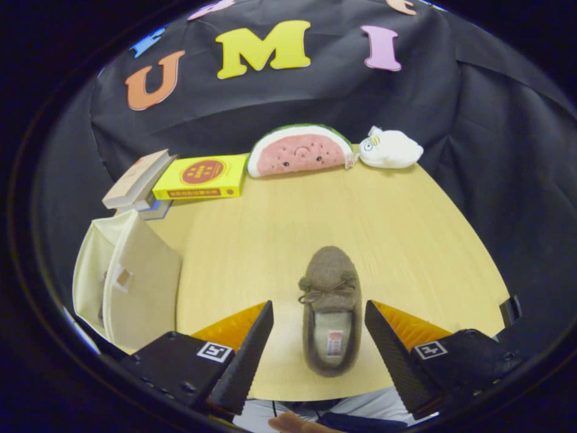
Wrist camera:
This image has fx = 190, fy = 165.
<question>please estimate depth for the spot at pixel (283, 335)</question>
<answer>24.0 cm</answer>
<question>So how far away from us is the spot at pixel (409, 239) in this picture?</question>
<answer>35.1 cm</answer>
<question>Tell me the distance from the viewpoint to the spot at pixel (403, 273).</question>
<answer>29.3 cm</answer>
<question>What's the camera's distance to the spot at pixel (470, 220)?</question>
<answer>59.3 cm</answer>
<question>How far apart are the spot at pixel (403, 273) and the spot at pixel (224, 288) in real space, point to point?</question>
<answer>32.7 cm</answer>
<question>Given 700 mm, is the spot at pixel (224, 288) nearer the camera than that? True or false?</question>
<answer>true</answer>
